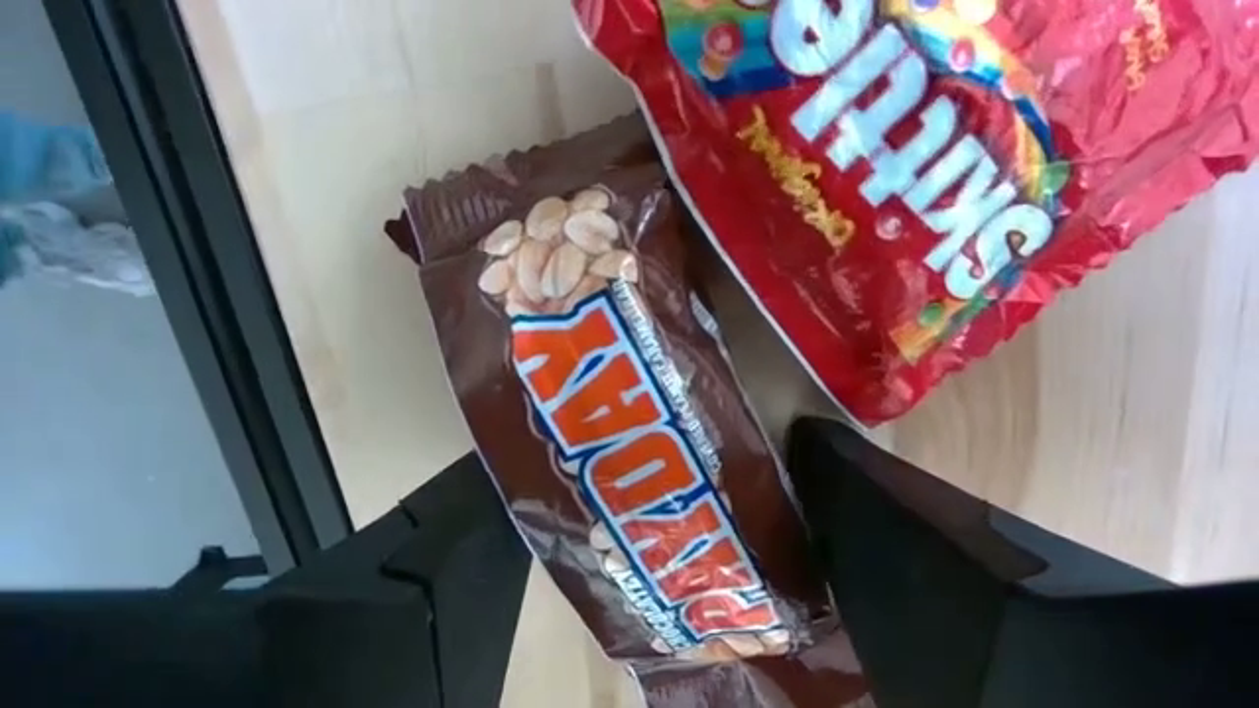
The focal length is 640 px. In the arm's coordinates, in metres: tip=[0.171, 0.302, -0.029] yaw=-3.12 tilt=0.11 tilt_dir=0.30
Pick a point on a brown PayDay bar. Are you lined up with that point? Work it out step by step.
Brown PayDay bar: at (630, 472)
Spot straight below the gripper: (688, 460)
Gap right in the picture ≈ -0.007 m
Gap up in the picture ≈ 0.015 m
Picture right, in the arm's axes = (cos(yaw), sin(yaw)) = (cos(-3.12), sin(-3.12)) = (-1.000, -0.022)
Picture up, in the arm's axes = (-sin(yaw), cos(yaw)) = (0.022, -1.000)
Move = gap right × picture right + gap up × picture up = -0.007 × (-1.000, -0.022) + 0.015 × (0.022, -1.000) = (0.007, -0.015) m
New position = tip + move = (0.171, 0.302) + (0.007, -0.015) = (0.178, 0.287) m
Length of the move = √(0.007² + (-0.015)²) = 0.017 m
Lined up (within 0.02 m)? 0.017 < 0.02, so yes
